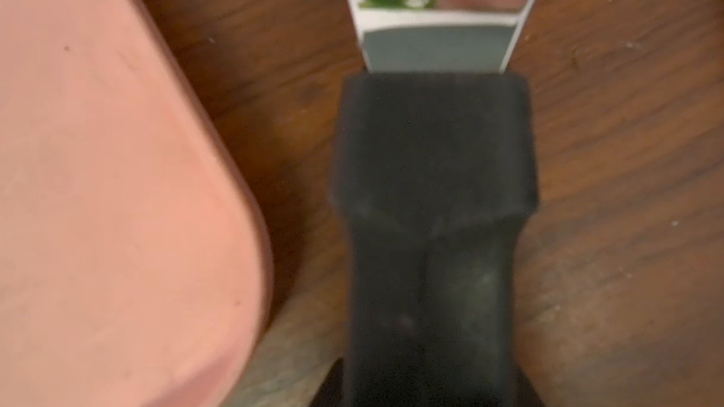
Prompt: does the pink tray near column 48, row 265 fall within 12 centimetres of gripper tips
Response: Yes.

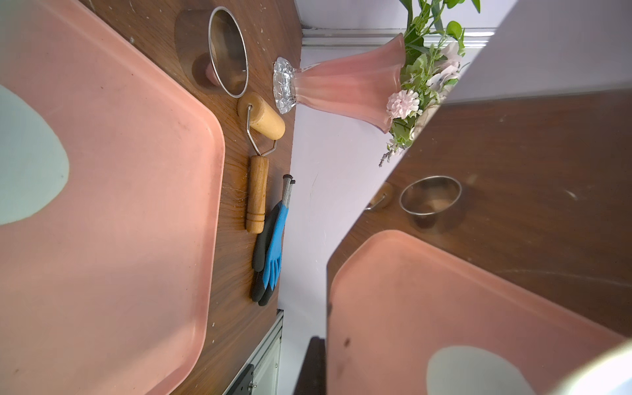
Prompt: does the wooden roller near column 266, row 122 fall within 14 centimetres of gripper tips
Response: No.

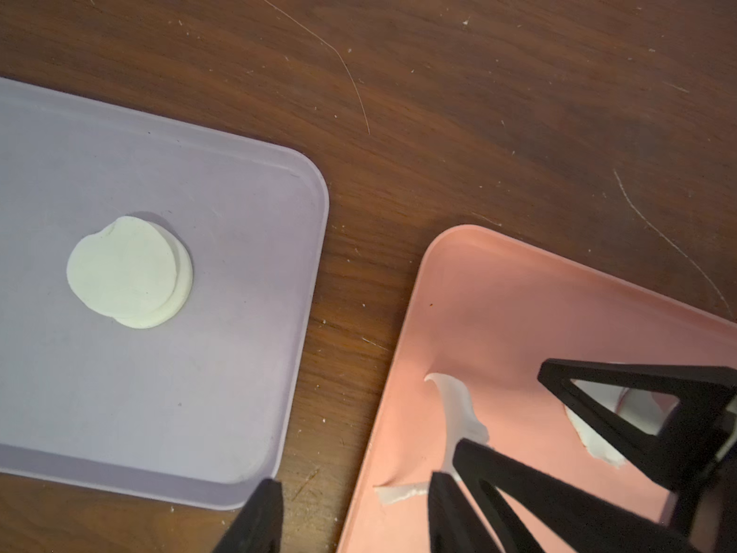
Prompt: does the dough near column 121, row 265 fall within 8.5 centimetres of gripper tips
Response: No.

